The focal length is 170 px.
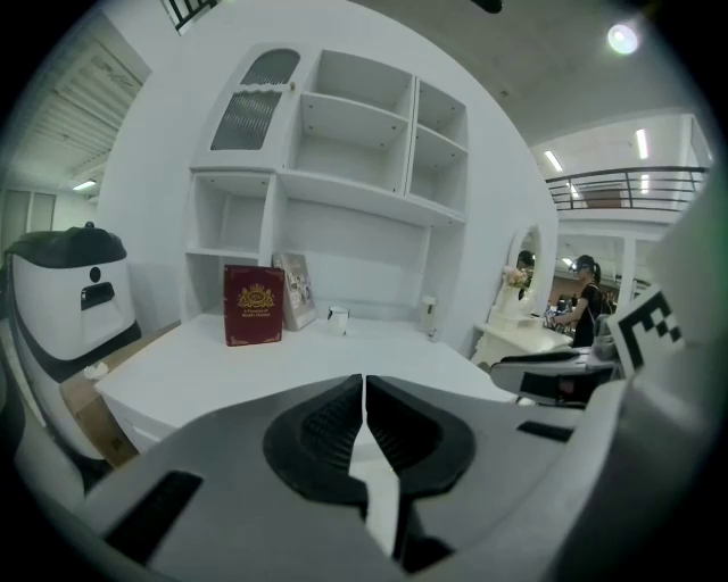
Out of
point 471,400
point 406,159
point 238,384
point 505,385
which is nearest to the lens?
point 471,400

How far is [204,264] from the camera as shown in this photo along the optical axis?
0.503 m

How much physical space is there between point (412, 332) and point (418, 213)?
51.5cm

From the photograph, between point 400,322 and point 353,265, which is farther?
point 400,322

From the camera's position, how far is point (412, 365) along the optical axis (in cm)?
48.3

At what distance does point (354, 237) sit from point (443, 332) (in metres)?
0.576

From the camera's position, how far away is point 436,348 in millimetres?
621

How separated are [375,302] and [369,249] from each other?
263mm

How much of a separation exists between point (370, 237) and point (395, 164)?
328 mm

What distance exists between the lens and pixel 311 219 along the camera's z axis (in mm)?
700

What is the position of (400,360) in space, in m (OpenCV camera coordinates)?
(0.119, 0.218, 0.502)

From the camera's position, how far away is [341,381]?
0.309 ft

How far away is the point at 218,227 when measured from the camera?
566mm

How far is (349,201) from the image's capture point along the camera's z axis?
637mm

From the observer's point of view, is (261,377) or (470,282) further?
(470,282)

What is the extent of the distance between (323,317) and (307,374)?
15.91 inches

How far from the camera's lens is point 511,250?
40.32 inches

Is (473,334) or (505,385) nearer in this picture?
(505,385)

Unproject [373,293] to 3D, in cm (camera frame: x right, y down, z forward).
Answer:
(5.5, 1.7, 83.5)

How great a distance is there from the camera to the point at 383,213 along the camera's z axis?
2.361 ft

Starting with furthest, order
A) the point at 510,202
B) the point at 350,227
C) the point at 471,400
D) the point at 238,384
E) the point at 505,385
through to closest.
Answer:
the point at 510,202, the point at 350,227, the point at 238,384, the point at 505,385, the point at 471,400

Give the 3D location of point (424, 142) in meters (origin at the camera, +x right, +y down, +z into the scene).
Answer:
(0.260, -0.616, 0.562)

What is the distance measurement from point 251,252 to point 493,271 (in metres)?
1.355
